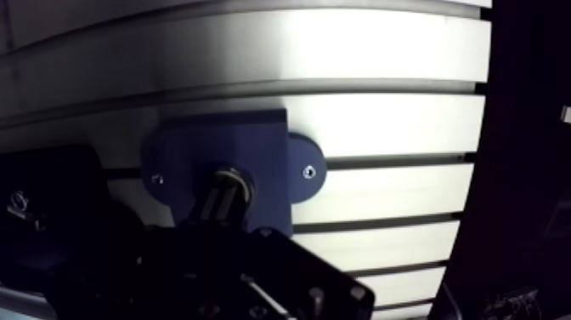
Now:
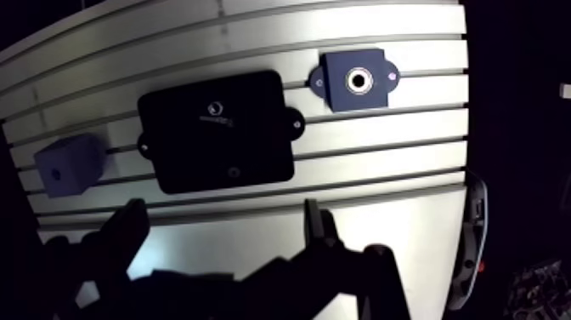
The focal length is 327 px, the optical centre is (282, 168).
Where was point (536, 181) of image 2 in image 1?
[520, 211]
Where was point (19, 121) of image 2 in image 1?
out of view
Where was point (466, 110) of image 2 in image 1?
[455, 222]
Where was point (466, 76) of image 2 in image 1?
[469, 165]
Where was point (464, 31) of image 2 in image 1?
[483, 78]
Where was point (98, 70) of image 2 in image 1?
out of view
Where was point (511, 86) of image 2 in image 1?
[506, 106]
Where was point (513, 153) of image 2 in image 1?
[499, 180]
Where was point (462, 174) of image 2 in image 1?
[428, 306]
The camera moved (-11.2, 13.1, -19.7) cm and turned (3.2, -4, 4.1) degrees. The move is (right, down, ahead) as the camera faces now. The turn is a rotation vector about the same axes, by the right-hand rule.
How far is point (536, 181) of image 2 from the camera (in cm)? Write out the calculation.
Match in image 1: (520, 211)
Lens distortion: too large to triangulate
Estimated depth: about 147.1 cm
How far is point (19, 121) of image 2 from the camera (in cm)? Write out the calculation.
Match in image 1: out of view, so can't triangulate
Estimated depth: about 43.9 cm
